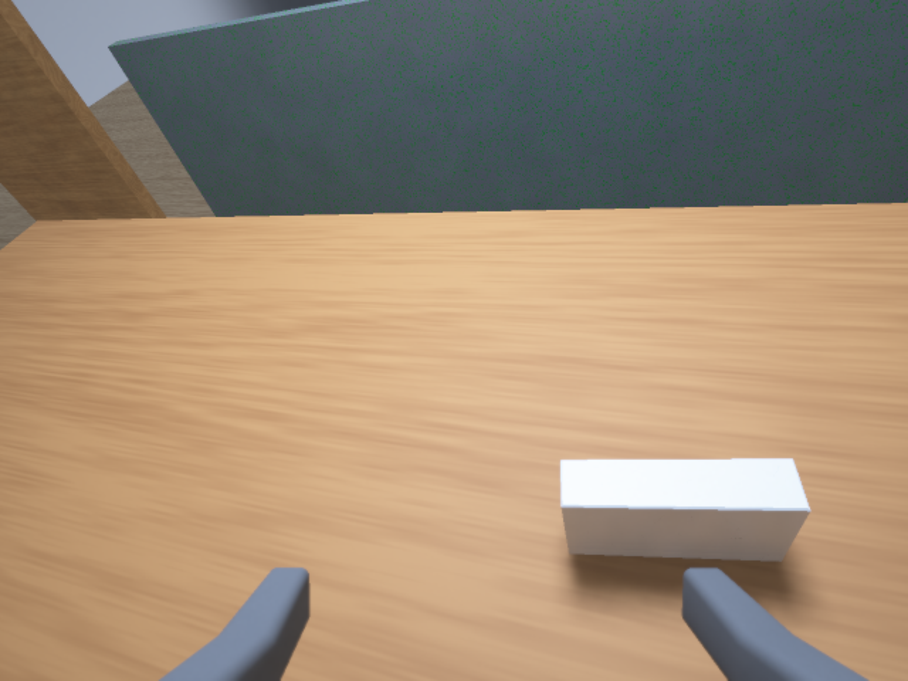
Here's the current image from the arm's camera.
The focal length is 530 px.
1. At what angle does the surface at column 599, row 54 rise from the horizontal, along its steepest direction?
90 degrees
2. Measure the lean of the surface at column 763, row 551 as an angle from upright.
0 degrees
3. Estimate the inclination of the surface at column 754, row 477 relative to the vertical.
90 degrees
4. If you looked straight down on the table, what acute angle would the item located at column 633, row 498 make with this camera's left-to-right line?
7 degrees
